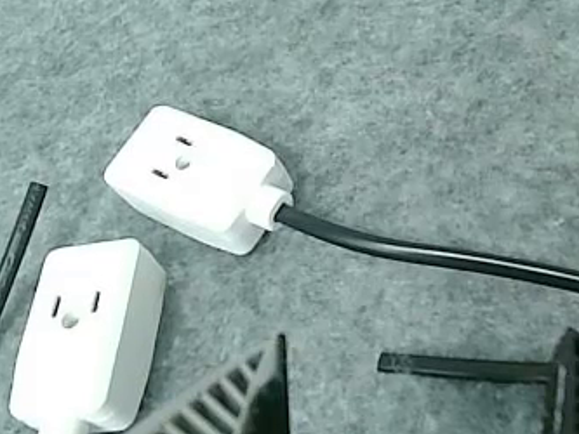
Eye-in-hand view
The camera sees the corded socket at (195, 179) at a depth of 8.9 inches.
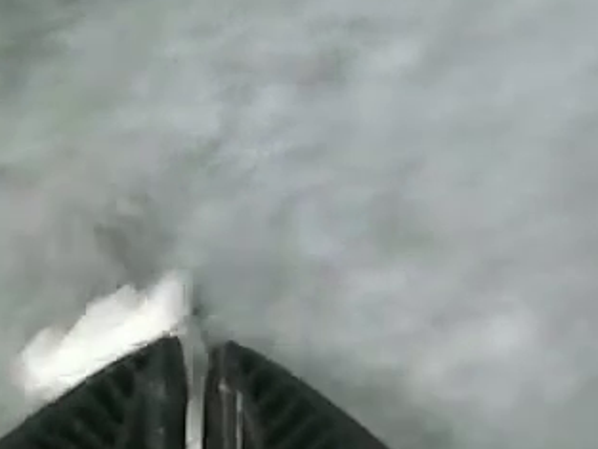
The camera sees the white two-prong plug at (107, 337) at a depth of 5.2 inches.
